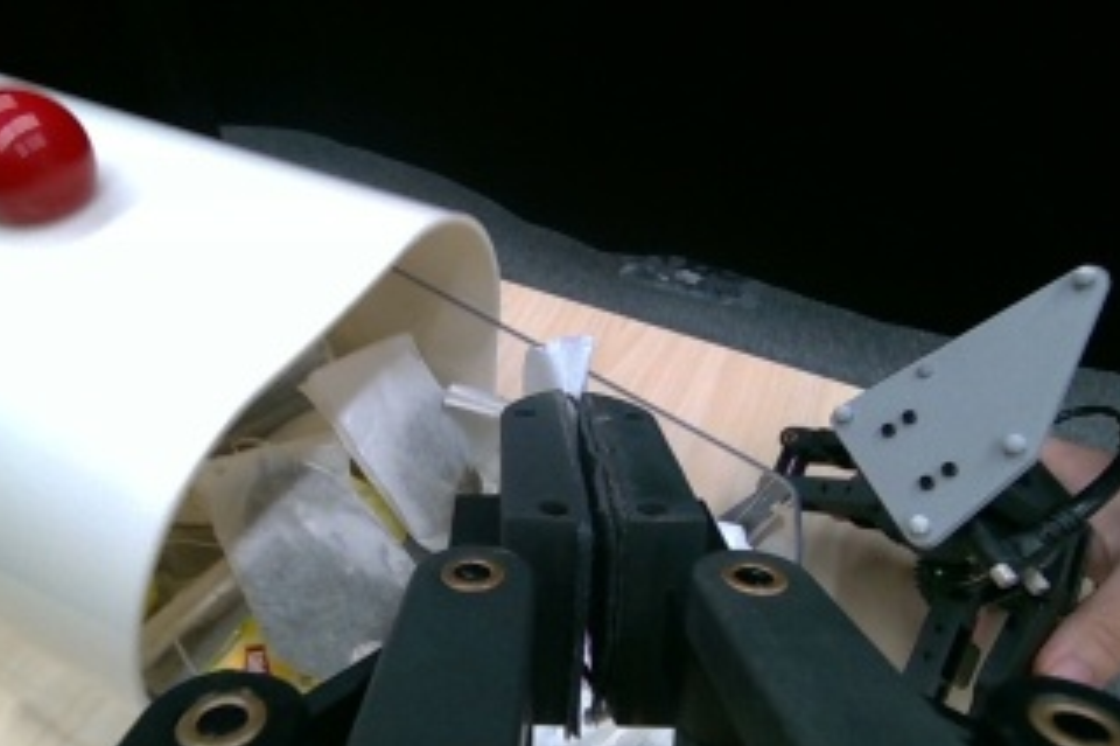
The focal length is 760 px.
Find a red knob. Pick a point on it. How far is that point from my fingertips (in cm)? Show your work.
Where the fingertips would meet: at (572, 471), depth ~ 11.4 cm
Red knob: at (15, 141), depth ~ 14.0 cm
Forward = object depth - fingertip depth = 14.0 - 11.4 = 2.6 cm
Right of the fingertips ~ -10.1 cm
Down from the fingertips ~ -5.9 cm
Straight-line distance = sqrt(forward**2 + right**2 + down**2) = sqrt(2.6**2 + (-10.1)**2 + (-5.9)**2) = 12.0 cm
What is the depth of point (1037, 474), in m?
0.23
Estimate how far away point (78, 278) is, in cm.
14.0
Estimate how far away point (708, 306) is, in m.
1.50
